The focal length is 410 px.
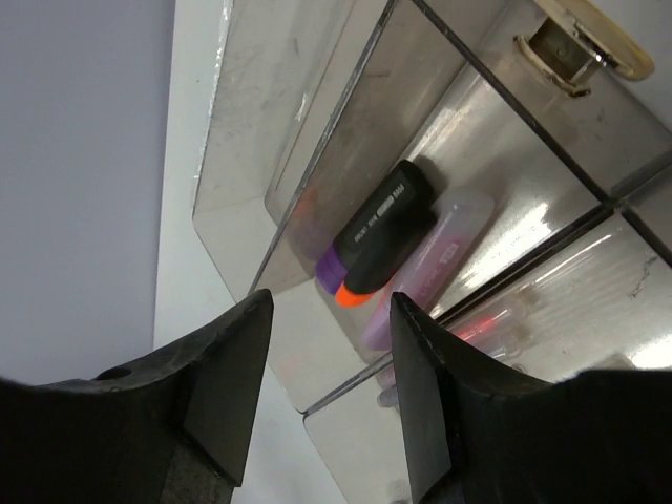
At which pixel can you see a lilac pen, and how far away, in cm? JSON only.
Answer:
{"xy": [445, 252], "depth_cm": 19.1}

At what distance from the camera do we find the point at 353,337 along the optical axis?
0.293 m

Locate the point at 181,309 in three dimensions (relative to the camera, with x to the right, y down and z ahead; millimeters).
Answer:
(-248, 90, 624)

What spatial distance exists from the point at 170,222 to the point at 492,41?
0.470 m

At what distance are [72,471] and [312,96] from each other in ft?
0.753

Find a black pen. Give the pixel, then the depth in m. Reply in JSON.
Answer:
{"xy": [384, 226], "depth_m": 0.201}

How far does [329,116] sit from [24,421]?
22.4cm

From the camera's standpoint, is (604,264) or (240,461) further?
(604,264)

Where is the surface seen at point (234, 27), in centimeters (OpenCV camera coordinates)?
(-4.8, -9.8, 18.0)

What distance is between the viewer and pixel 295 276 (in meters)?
0.288

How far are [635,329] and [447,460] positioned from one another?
0.124 metres

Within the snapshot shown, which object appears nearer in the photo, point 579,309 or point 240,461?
point 240,461

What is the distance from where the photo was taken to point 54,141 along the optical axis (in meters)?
0.382

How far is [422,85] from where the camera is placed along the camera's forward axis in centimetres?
16.7

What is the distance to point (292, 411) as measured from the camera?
417 mm

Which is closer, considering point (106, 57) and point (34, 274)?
point (106, 57)

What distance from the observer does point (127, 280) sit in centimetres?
65.0

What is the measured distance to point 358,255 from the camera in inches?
8.65

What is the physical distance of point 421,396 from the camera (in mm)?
87
